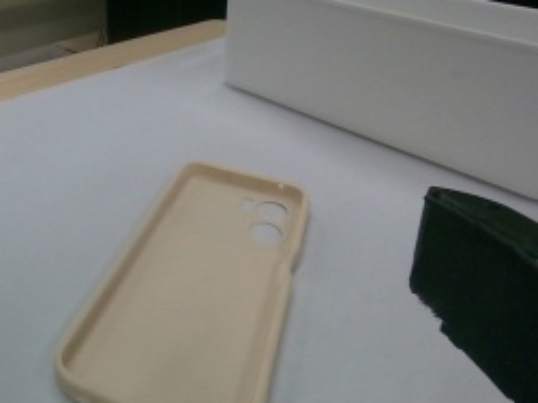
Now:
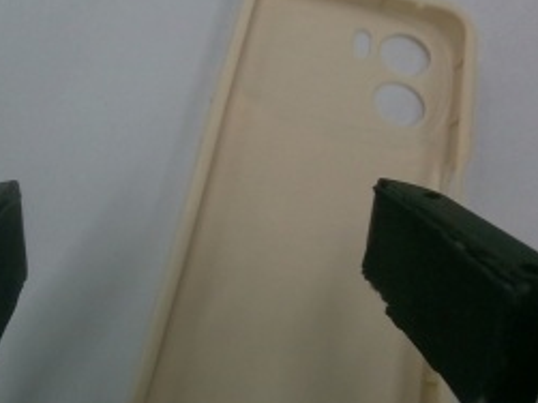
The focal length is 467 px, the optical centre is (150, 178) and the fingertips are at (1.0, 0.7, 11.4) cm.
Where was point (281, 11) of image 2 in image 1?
[199, 187]
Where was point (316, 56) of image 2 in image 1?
[216, 207]
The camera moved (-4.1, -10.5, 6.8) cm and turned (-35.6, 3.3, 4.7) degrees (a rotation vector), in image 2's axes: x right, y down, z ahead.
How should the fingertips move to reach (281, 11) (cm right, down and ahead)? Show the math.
Match in image 1: (199, 187)
Lens distortion: small
With the camera's turn undone = (199, 187) rotated by (35.6, -3.3, -4.7) degrees = (165, -146)
Disparity in y = -146 − 11 = -157 px
Pixels from centre = -146 − 178 = -324 px
Depth = (focal length × move down − pixels from centre × move ahead) / disparity = (467 × (-10.5) − (-324) × 6.8) / (-157) = (-4903.5 − (-2203.2)) / (-157) = -2700.3 / (-157) = 17.2 cm
Right of the camera = (x − centre x) × depth / focal length = (281 − 150) × 17.2 / 467 = 4.8 cm
Down from the camera = (y − centre y) × depth / focal length = (11 − 178) × 17.2 / 467 = -6.2 cm
Offset = (right, down, depth) − fingertips = (4.8, -6.2, 17.2) − (1.0, 0.7, 11.4) = (3.8, -6.9, 5.8) cm
Between the fingers? no
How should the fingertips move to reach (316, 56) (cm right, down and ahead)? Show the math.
Match in image 1: (216, 207)
Lens distortion: small
With the camera's turn undone = (216, 207) rotated by (35.6, -3.3, -4.7) degrees = (186, -119)
Disparity in y = -119 − 56 = -175 px
Pixels from centre = -119 − 178 = -297 px
Depth = (focal length × move down − pixels from centre × move ahead) / disparity = (467 × (-10.5) − (-297) × 6.8) / (-175) = (-4903.5 − (-2019.6)) / (-175) = -2883.9 / (-175) = 16.5 cm
Right of the camera = (x − centre x) × depth / focal length = (316 − 150) × 16.5 / 467 = 5.9 cm
Down from the camera = (y − centre y) × depth / focal length = (56 − 178) × 16.5 / 467 = -4.3 cm
Offset = (right, down, depth) − fingertips = (5.9, -4.3, 16.5) − (1.0, 0.7, 11.4) = (4.9, -5.0, 5.1) cm
Between the fingers? no
